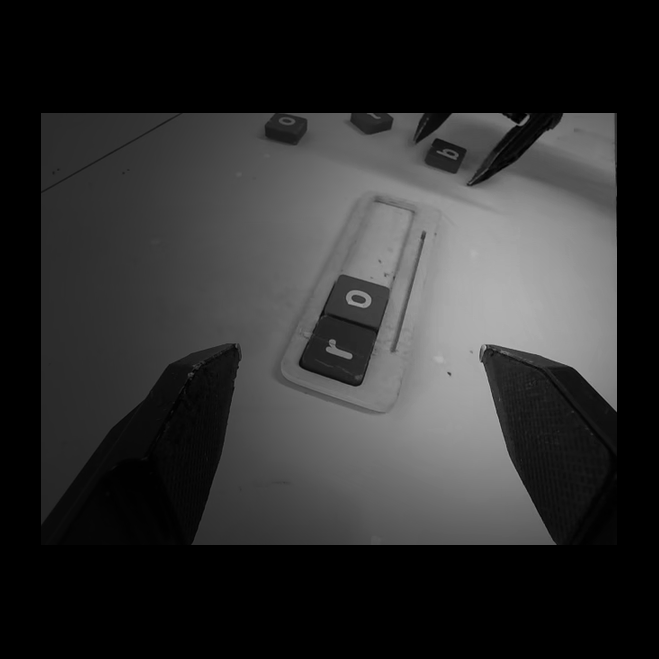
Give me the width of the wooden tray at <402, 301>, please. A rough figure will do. 6 centimetres
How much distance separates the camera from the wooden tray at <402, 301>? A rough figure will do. 20 centimetres
